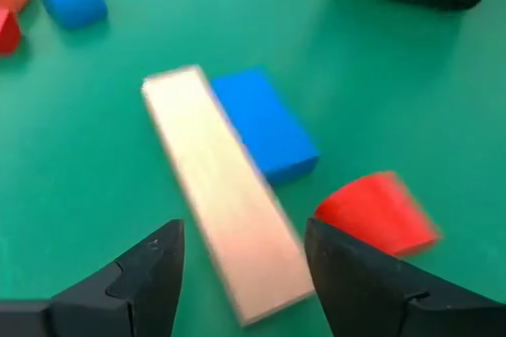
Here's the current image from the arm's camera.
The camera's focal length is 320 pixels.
The cream bar at (226, 192) lies roughly 2 cm from the fingertips.
